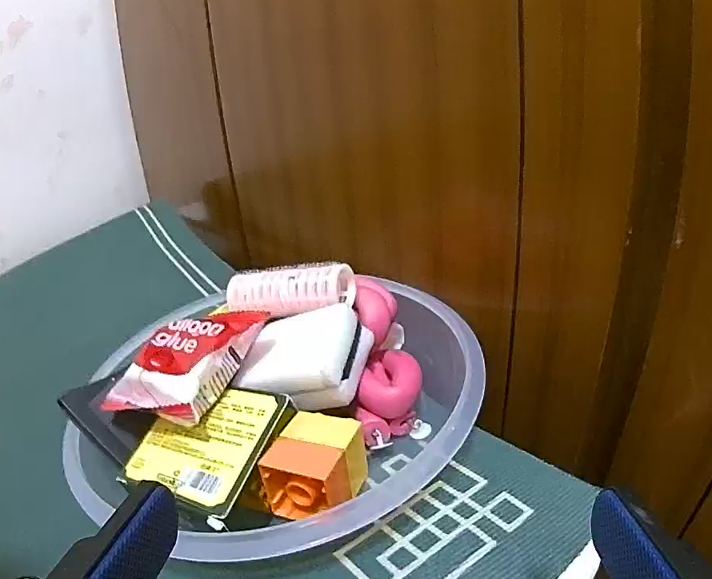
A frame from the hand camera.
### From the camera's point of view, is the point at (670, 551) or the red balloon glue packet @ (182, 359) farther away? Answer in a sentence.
Comparing the point at (670, 551) and the red balloon glue packet @ (182, 359), the more distant object is the red balloon glue packet @ (182, 359).

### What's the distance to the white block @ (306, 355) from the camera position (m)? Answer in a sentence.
The depth of the white block @ (306, 355) is 0.204 meters.

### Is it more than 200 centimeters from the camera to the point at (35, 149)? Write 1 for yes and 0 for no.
0

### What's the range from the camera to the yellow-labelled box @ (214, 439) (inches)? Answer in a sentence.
Along the camera's viewing axis, the yellow-labelled box @ (214, 439) is 7.3 inches out.

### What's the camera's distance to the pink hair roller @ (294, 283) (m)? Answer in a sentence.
The camera is separated from the pink hair roller @ (294, 283) by 0.229 meters.

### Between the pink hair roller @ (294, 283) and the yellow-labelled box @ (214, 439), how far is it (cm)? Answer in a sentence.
A string stretched from the yellow-labelled box @ (214, 439) to the pink hair roller @ (294, 283) would measure 8.0 centimeters.

